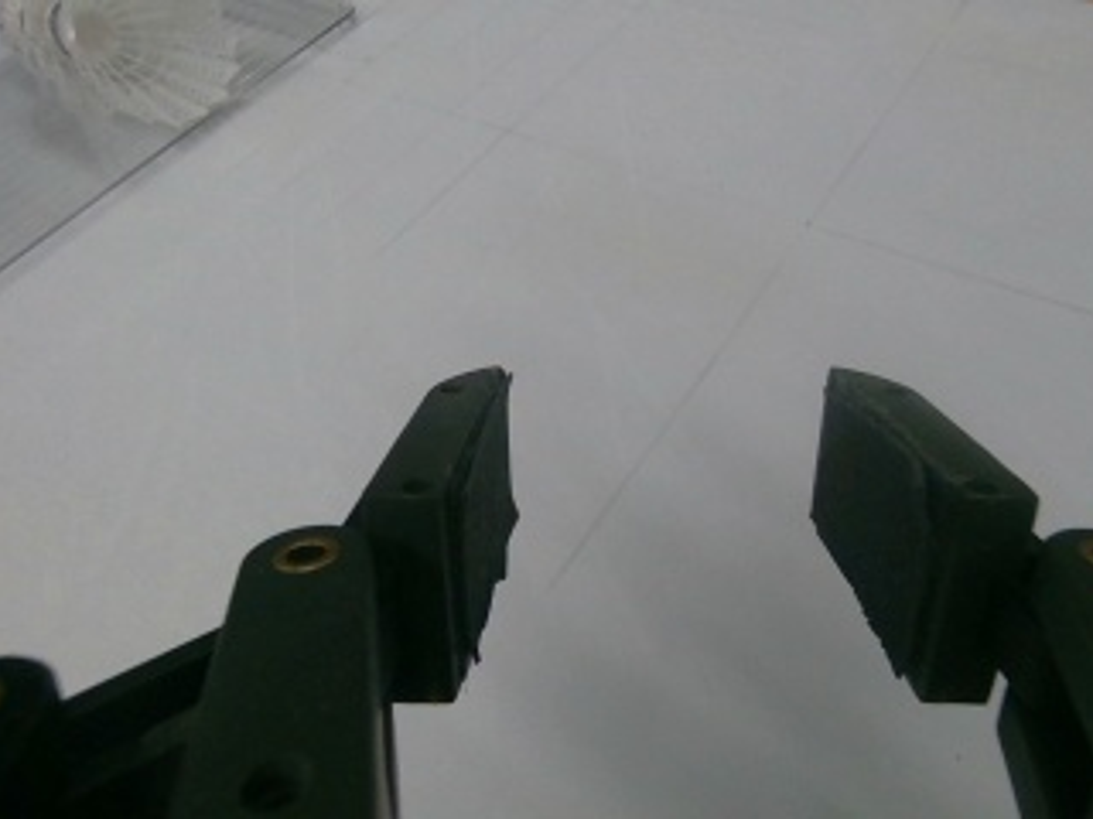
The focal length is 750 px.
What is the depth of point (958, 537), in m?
0.07
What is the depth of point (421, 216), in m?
0.26
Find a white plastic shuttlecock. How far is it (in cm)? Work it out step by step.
Position in the image: (131, 59)
Edge pixels: (25, 63), (237, 63)
Size in pixels = 237 − 25 = 212 px
Actual size ≈ 8.8 cm
Depth = focal length × actual size ÷ size in pixels = 750 × 8.8 ÷ 212 = 31.1 cm
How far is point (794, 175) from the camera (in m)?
0.24
